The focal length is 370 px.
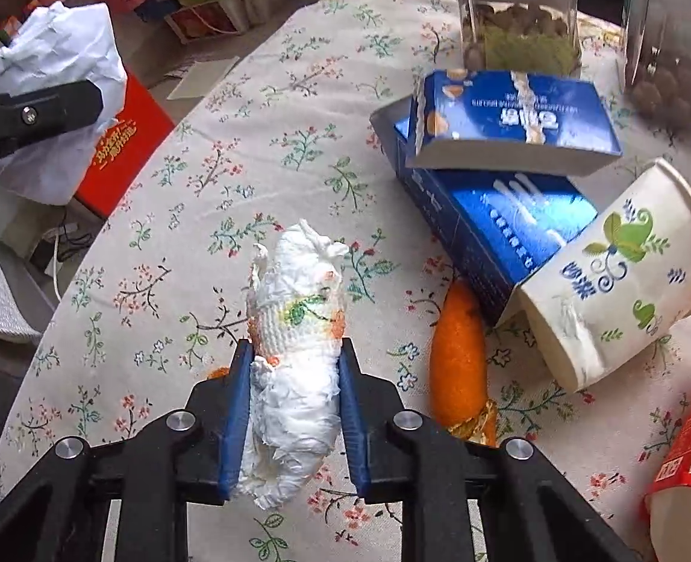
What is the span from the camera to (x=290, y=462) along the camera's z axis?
10.0 cm

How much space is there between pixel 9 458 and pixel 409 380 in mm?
354

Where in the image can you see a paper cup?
(622, 277)

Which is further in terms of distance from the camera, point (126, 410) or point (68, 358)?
point (68, 358)

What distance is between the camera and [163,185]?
0.279m

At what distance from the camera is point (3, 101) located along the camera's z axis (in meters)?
0.062

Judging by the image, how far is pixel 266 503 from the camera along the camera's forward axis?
4.01 inches

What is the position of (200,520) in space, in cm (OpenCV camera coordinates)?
(-7.3, 13.2, 16.0)

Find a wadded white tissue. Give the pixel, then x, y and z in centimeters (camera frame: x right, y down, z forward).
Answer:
(297, 349), at (-1.4, 2.0, 10.5)

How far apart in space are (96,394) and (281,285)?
20.2 centimetres

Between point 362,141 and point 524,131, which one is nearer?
point 524,131

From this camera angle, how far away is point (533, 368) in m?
0.156

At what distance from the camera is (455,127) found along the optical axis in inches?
5.84

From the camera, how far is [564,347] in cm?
11.2

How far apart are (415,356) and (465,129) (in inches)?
4.16

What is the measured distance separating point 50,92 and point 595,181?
0.227 meters

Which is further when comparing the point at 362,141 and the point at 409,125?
the point at 362,141

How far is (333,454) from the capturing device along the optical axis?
0.164 metres

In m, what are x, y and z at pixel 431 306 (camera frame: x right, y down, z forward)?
(0.043, 0.013, 0.182)
